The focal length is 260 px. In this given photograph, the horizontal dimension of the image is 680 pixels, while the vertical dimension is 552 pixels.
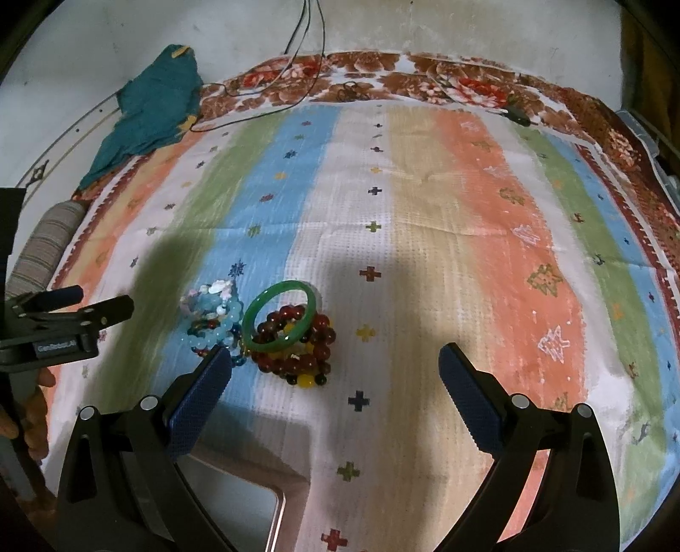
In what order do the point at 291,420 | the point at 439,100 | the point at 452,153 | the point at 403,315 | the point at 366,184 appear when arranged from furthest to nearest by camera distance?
1. the point at 439,100
2. the point at 452,153
3. the point at 366,184
4. the point at 403,315
5. the point at 291,420

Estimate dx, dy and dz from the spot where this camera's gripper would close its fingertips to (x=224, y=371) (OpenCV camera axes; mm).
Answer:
(-50, 3, -32)

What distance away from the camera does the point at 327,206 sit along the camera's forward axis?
0.303 metres

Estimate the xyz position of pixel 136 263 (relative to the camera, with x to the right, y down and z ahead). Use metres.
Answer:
(-0.292, -0.019, 0.292)

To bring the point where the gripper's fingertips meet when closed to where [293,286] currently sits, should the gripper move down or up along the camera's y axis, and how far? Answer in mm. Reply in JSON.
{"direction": "up", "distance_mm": 28}

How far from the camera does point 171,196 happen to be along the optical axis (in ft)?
1.234

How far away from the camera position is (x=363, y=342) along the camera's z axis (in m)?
0.209

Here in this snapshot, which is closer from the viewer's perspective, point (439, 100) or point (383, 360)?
point (383, 360)

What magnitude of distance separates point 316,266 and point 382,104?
1.510ft

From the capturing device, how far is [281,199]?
1.064ft

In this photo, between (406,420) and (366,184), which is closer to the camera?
(406,420)

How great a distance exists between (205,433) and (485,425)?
0.216m

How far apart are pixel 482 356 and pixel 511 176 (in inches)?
11.58

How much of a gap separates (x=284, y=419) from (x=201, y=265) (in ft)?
0.655

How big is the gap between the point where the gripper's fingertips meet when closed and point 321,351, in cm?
6.6

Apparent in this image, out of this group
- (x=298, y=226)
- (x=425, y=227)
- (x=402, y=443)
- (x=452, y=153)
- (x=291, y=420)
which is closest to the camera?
(x=402, y=443)

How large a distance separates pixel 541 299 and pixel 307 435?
252mm

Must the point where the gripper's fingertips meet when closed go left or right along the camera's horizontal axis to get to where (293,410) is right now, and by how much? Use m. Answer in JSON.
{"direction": "left", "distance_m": 0.037}

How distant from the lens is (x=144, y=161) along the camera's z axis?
518 mm

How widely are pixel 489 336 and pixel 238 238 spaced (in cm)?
28.8

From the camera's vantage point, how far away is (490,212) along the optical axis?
0.273 meters

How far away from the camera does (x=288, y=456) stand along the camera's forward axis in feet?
0.536

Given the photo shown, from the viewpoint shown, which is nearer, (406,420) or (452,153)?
(406,420)

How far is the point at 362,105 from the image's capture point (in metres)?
0.496

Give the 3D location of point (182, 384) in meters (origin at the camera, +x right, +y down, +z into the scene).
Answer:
(-0.054, 0.037, 0.073)

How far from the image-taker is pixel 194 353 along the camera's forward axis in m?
0.218

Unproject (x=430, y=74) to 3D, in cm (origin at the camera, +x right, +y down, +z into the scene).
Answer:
(25.4, -56.6, 53.5)
